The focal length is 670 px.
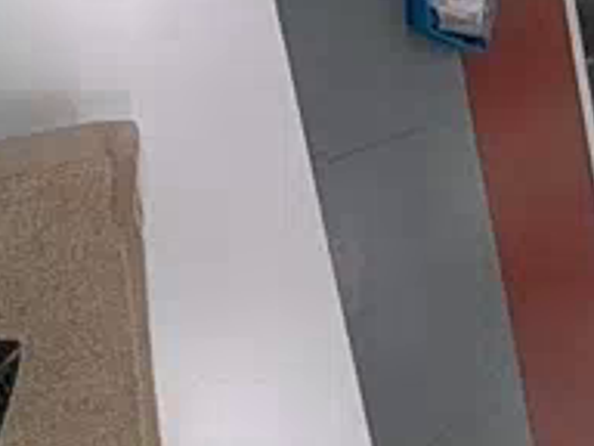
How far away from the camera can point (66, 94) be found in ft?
0.942

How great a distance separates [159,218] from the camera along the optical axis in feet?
1.052

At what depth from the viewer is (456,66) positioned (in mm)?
1994

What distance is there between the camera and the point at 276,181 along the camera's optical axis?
37.3cm

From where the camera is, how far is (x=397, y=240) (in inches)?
69.56

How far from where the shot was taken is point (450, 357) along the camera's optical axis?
1.923 meters

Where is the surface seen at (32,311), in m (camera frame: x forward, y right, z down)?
(0.275, -0.108, 0.035)

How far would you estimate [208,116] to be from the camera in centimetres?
34.0

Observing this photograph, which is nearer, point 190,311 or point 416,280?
point 190,311

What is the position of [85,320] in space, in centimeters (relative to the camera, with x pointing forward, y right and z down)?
(29.0, -9.1, 4.1)

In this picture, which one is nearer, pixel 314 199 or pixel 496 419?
pixel 314 199

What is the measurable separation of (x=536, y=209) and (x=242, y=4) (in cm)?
215.9

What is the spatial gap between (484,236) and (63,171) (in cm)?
191.3

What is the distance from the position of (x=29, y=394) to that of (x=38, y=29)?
15.1 cm

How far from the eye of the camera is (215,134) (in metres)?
0.342

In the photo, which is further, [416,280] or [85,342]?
[416,280]

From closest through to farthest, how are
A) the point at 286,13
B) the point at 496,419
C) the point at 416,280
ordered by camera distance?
the point at 286,13 → the point at 416,280 → the point at 496,419

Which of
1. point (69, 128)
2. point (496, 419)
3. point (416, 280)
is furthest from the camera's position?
point (496, 419)

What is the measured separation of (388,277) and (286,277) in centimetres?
138.5

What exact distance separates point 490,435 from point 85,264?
78.32 inches

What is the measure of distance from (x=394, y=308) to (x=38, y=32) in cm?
154.0

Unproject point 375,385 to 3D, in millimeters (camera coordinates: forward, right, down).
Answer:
(1695, 193, 397)

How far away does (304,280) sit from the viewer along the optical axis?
386mm
